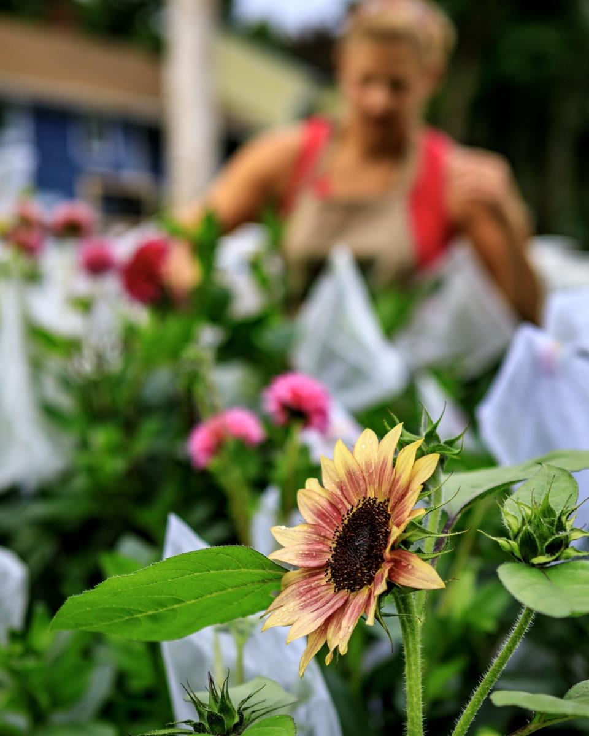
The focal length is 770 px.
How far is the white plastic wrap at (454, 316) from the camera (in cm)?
105.3
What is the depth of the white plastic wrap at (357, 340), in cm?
88.9
